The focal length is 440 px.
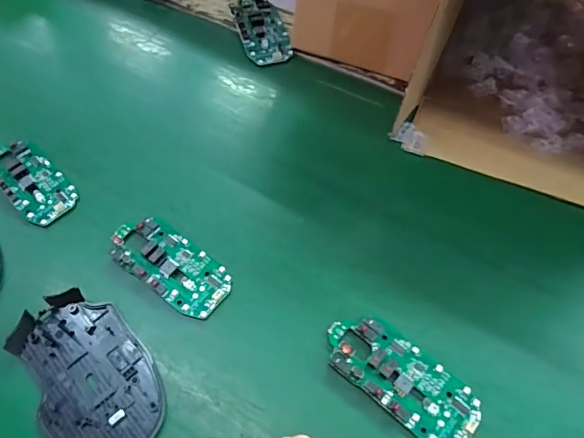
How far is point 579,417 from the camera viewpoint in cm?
27.4

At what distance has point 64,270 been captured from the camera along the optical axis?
12.14 inches

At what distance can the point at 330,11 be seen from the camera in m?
0.390

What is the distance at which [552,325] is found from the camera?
303 millimetres

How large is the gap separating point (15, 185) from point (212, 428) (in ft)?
0.818

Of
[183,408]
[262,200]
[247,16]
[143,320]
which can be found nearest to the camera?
[183,408]

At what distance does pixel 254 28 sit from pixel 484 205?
0.883 ft

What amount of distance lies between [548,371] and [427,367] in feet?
0.253

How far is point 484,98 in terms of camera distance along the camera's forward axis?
40.0 cm

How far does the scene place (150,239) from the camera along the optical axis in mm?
316

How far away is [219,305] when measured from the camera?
29.6 centimetres

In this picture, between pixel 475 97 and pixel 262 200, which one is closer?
pixel 262 200

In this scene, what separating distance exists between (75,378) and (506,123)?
38.2 cm

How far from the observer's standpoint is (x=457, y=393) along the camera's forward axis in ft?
0.889

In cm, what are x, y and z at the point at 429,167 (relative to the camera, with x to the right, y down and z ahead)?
(10.7, -3.9, 36.3)

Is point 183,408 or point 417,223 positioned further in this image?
point 417,223

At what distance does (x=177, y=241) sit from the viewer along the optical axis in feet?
1.050

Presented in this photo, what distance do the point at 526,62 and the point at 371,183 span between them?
0.188 meters

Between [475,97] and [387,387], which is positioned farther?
[475,97]

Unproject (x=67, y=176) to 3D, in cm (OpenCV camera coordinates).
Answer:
(-18.6, -3.5, 34.9)

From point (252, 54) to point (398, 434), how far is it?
1.123ft

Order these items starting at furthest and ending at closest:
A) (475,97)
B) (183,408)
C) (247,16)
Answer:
(247,16), (475,97), (183,408)

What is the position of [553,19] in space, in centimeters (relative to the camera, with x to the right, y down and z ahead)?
(24.1, -18.4, 45.6)
